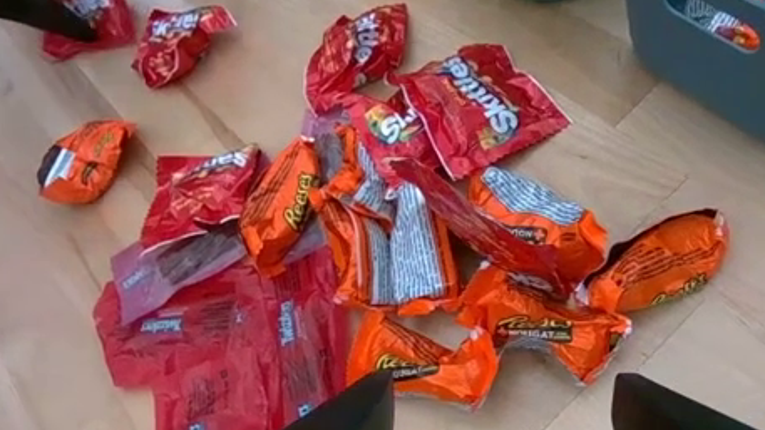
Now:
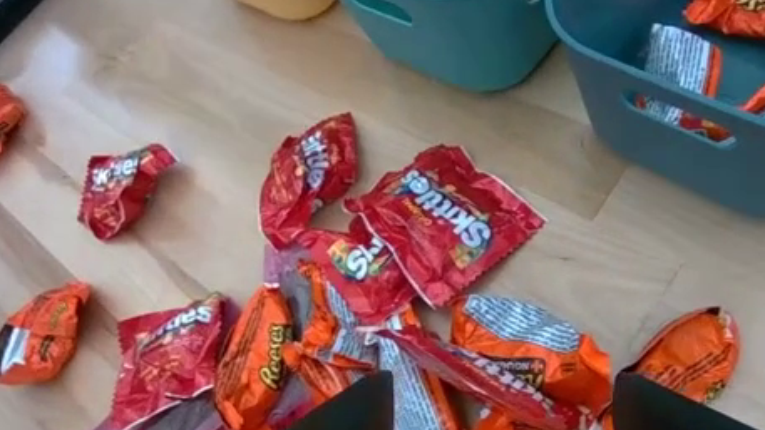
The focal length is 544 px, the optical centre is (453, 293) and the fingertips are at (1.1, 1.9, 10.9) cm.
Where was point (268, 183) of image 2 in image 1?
[318, 53]
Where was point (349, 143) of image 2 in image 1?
[399, 29]
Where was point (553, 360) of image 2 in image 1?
[554, 231]
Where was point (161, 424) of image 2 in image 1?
[185, 251]
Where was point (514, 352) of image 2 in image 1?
[521, 221]
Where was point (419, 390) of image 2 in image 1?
[428, 240]
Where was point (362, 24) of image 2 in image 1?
out of view
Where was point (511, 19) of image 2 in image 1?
out of view
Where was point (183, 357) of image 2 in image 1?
[215, 190]
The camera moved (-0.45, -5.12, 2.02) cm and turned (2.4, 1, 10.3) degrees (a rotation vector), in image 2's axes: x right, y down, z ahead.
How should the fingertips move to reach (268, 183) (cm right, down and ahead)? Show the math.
Same point in image 1: (318, 53)
Lens distortion: small
With the camera's turn undone = (318, 53) rotated by (-2.4, -1, -10.3) degrees = (272, 107)
Disparity in y = 107 − 183 = -76 px
Pixels from centre = 107 − 293 = -186 px
Depth = (focal length × move down − pixels from centre × move ahead) / disparity = (544 × (-5.12) − (-186) × 2.02) / (-76) = (-2785.28 − (-375.72)) / (-76) = -2409.56 / (-76) = 31.7 cm
Right of the camera = (x − centre x) × depth / focal length = (268 − 453) × 31.7 / 544 = -10.8 cm
Down from the camera = (y − centre y) × depth / focal length = (183 − 293) × 31.7 / 544 = -6.4 cm
From the fingertips = (right, down, depth) − fingertips = (-10.8, -6.4, 31.7) − (1.1, 1.9, 10.9) = (-11.9, -8.3, 20.8) cm
If I closed now, would that point be between the fingertips? no
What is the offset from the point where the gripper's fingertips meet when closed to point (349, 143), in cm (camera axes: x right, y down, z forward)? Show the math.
Same point in image 1: (399, 29)
Lens distortion: small
With the camera's turn undone = (399, 29) rotated by (-2.4, -1, -10.3) degrees = (347, 70)
Disparity in y = 70 − 143 = -73 px
Pixels from centre = 70 − 293 = -223 px
Depth = (focal length × move down − pixels from centre × move ahead) / disparity = (544 × (-5.12) − (-223) × 2.02) / (-73) = (-2785.28 − (-450.46)) / (-73) = -2334.82 / (-73) = 32.0 cm
Right of the camera = (x − centre x) × depth / focal length = (349 − 453) × 32.0 / 544 = -6.1 cm
Down from the camera = (y − centre y) × depth / focal length = (143 − 293) × 32.0 / 544 = -8.8 cm
From the fingertips = (right, down, depth) − fingertips = (-6.1, -8.8, 32.0) − (1.1, 1.9, 10.9) = (-7.2, -10.7, 21.1) cm
If I closed now, would that point be between the fingertips? no
